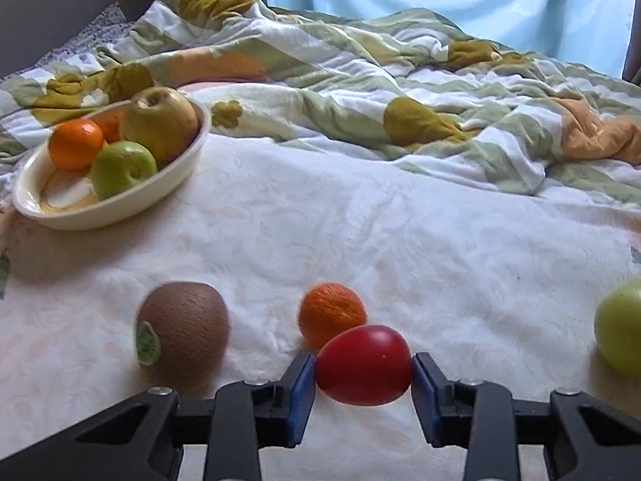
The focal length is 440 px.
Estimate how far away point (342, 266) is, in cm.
27.7
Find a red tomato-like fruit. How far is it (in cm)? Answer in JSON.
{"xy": [362, 368], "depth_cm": 12.9}
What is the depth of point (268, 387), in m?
0.105
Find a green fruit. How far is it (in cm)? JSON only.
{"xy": [639, 322], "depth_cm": 19.2}
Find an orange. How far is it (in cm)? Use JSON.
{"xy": [332, 309], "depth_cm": 21.8}
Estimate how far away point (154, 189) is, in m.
0.301
